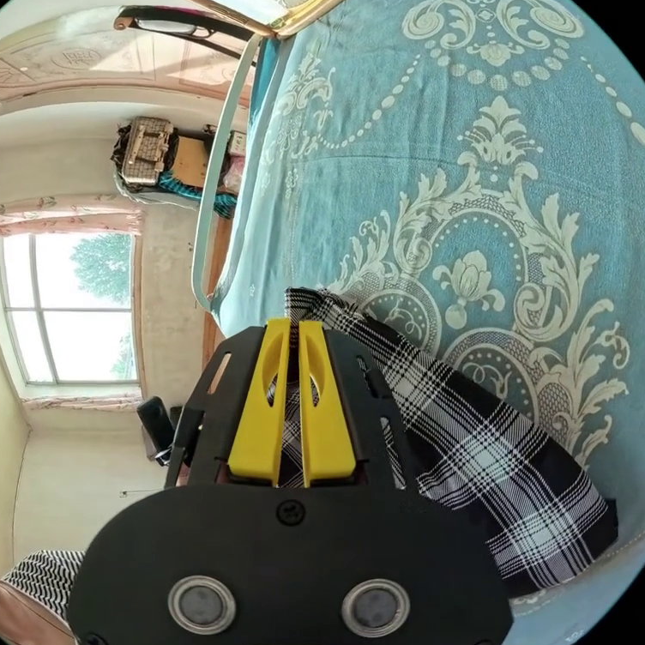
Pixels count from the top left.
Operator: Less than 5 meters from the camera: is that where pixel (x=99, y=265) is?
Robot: yes
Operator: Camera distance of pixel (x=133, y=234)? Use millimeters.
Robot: 2282
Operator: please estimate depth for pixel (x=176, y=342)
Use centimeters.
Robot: 330.4
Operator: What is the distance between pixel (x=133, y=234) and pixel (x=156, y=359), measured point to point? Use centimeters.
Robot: 200.1
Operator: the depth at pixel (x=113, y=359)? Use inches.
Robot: 116.6
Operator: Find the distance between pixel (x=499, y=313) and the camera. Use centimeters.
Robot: 17.7
